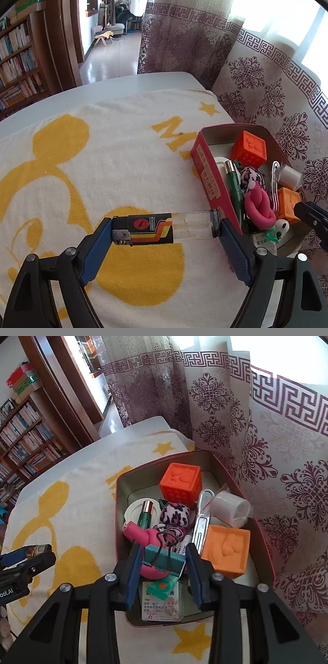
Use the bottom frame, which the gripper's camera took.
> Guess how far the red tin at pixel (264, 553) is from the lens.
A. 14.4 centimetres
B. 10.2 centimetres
A.
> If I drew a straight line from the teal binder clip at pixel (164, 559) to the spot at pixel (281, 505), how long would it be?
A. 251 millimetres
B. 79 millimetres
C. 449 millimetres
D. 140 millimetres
A.
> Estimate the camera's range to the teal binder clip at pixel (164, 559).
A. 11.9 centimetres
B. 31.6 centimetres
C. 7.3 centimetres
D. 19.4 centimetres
A.
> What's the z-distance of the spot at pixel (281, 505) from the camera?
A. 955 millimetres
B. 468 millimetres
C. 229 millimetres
C.
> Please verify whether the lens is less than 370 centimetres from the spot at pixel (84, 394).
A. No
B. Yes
B.
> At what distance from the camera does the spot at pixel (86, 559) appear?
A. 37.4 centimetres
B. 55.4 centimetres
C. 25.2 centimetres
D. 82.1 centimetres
C.
